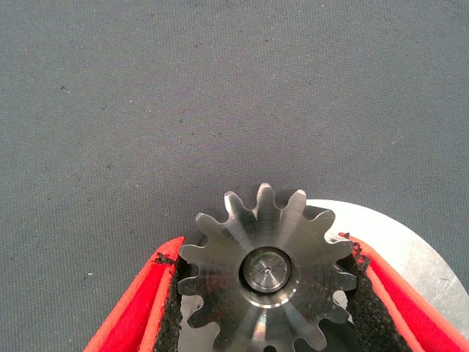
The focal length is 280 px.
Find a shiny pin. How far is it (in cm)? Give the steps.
Location: (269, 270)
Edges: (241, 270), (290, 270)
Span in pixels = 290 - 241 = 49 px
True span ~ 1.3 cm
Depth = focal length * true span / span in pixels = 280 * 1.3 / 49 = 7.4 cm
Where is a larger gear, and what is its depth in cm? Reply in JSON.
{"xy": [220, 272], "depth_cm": 7.5}
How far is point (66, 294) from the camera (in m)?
0.11
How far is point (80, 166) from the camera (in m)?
0.12
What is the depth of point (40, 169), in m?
0.12
